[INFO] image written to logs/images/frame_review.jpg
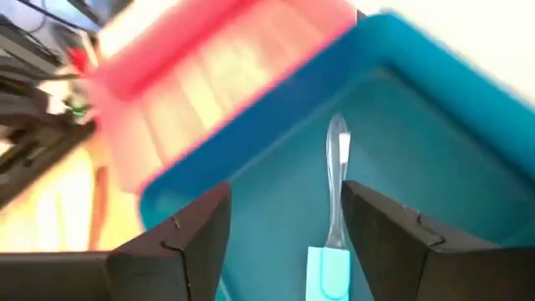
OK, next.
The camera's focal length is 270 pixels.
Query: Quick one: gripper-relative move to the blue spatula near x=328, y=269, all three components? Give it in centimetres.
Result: I'd say 3.8 centimetres to the right, 10.5 centimetres down and 6.7 centimetres forward.
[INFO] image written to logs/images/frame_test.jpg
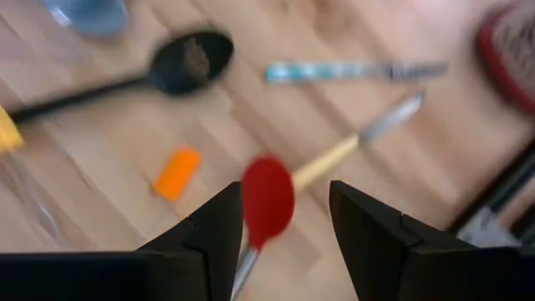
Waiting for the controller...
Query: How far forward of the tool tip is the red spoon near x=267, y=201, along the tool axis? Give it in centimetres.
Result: 17.4 centimetres from the fingertips.
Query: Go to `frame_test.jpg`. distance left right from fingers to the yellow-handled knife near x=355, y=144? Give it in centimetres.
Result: It's 9.5 centimetres to the right.
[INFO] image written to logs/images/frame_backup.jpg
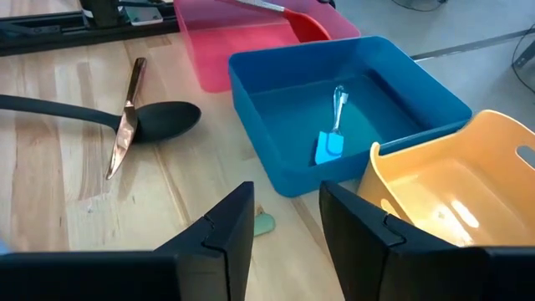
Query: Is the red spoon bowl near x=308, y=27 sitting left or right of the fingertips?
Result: I'd say right.
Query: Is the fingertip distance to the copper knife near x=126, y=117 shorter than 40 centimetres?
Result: yep
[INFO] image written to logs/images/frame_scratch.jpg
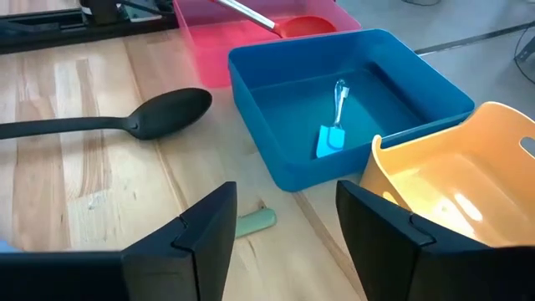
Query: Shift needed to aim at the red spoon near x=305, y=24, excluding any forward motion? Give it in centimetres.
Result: Needs 5.7 centimetres to the right and 9.0 centimetres up to point at the red spoon near x=305, y=24.
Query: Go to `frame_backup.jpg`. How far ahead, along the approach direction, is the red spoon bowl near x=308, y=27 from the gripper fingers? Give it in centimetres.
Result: I'd say 42.0 centimetres.
